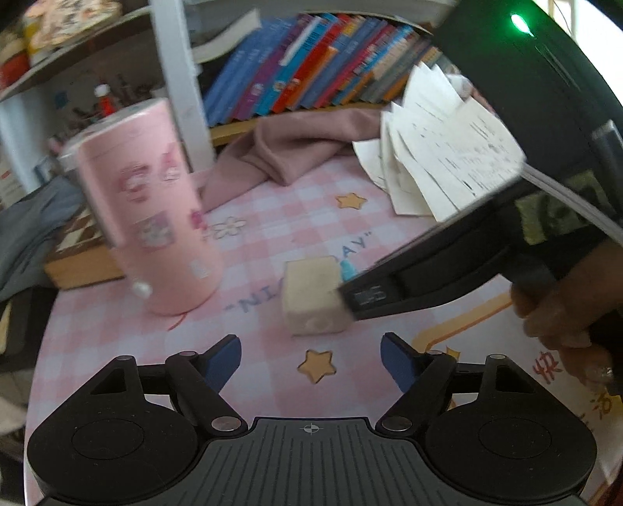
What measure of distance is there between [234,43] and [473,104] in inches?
18.03

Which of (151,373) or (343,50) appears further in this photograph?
(343,50)

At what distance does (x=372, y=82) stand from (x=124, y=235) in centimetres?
53.1

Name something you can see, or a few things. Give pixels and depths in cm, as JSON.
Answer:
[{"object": "tall pink cup", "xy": [155, 210], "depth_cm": 16.7}, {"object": "cream eraser block", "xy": [311, 296], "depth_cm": 20.1}]

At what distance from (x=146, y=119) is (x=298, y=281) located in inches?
6.01

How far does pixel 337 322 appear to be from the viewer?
7.93 inches

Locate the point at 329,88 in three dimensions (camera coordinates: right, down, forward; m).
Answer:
(0.032, -0.338, 0.472)

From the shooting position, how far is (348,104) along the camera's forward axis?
50.8 cm

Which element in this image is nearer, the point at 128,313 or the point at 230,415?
the point at 230,415

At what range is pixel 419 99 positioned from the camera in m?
0.411

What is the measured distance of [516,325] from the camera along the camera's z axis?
0.639ft

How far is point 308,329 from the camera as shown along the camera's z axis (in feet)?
0.673

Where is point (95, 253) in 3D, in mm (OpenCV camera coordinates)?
(-224, -16, 237)

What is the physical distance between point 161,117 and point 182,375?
0.513ft

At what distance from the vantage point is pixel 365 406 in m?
0.169

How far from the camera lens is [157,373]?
83 millimetres

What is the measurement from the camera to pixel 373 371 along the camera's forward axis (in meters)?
0.186

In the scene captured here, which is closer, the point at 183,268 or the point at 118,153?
the point at 118,153
